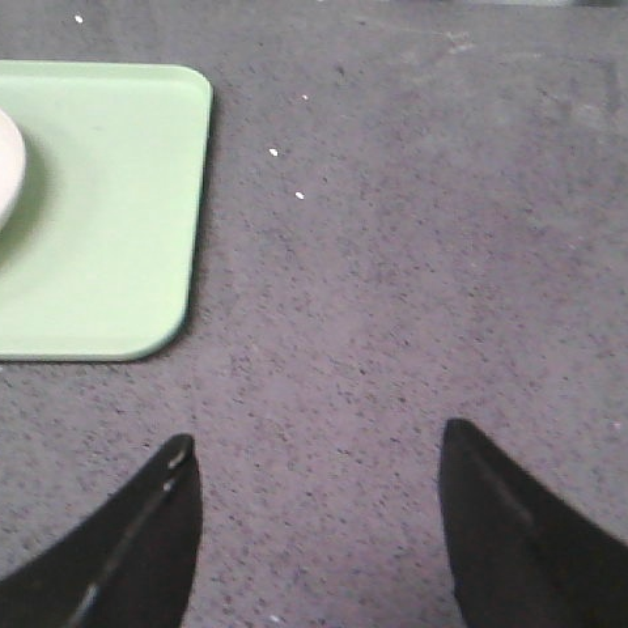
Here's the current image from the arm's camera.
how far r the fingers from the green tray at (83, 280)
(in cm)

The fingertips are 31.5 cm from the green tray.

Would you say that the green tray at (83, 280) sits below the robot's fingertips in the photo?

No.

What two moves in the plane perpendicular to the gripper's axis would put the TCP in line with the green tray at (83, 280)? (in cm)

Go 14.5 cm to the left and 5.7 cm down.

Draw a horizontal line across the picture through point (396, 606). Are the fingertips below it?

No.

